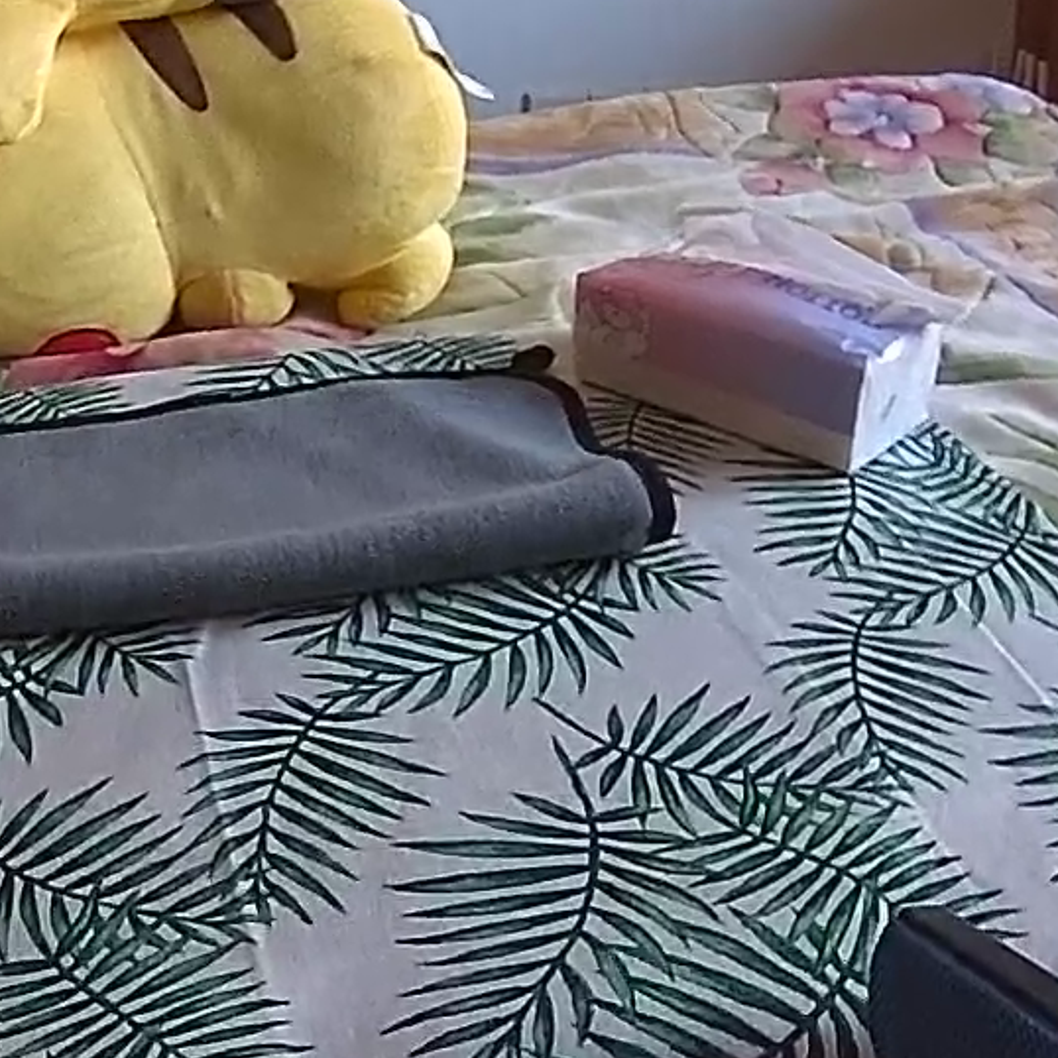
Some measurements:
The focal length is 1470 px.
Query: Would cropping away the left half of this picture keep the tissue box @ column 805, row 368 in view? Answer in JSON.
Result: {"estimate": "yes"}
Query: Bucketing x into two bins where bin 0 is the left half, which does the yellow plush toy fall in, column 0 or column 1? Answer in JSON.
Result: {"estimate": "column 0"}
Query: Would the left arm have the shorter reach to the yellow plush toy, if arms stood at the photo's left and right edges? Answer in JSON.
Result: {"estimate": "yes"}
